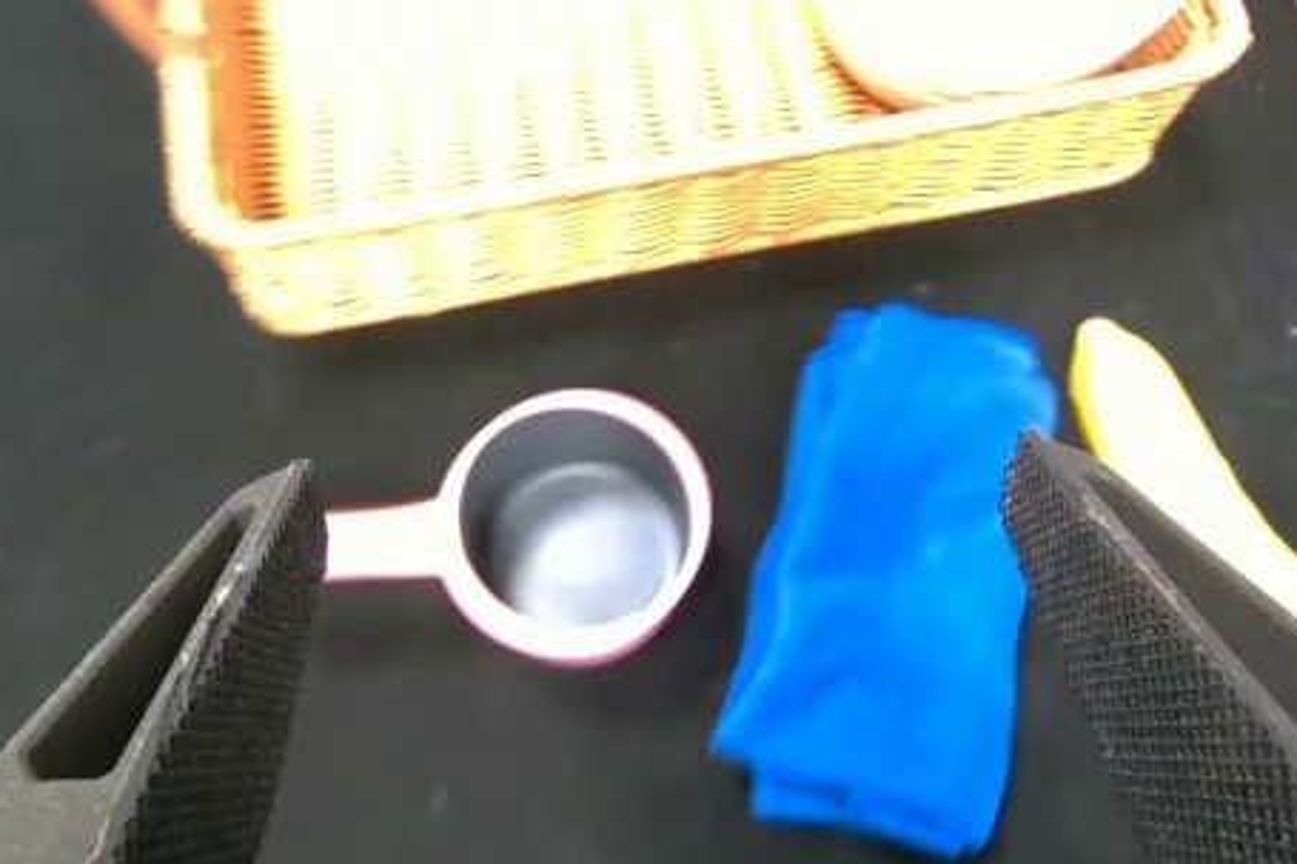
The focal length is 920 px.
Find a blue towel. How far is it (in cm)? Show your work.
Pixel: (865, 725)
Edges: (845, 828), (949, 319)
Apparent span = sqrt((949 - 845)**2 + (828 - 319)**2) = 520 px
True span ~ 18.2 cm
Distance = focal length * true span / apparent span = 920 * 18.2 / 520 = 32.2 cm
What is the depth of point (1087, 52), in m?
0.327
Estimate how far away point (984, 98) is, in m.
0.336
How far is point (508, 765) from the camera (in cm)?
33.2
